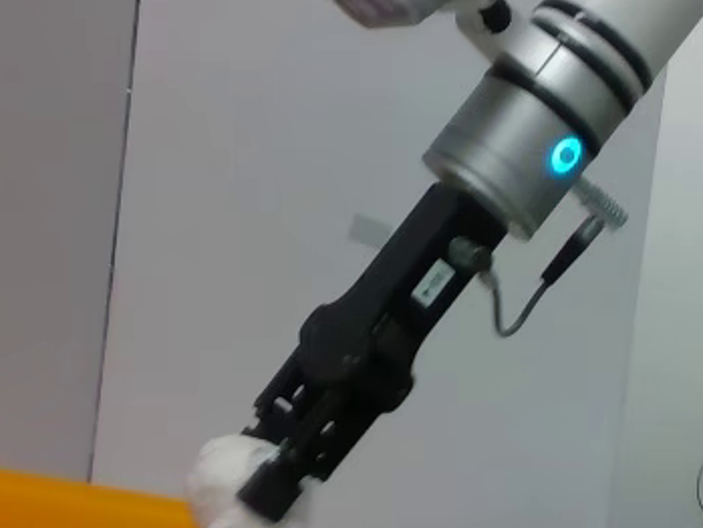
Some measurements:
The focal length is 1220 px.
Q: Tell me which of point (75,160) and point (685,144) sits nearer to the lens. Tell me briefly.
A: Point (75,160) is the nearer one.
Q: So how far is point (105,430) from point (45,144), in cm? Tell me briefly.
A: ~24.3 cm
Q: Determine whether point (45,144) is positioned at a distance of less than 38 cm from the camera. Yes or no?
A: no
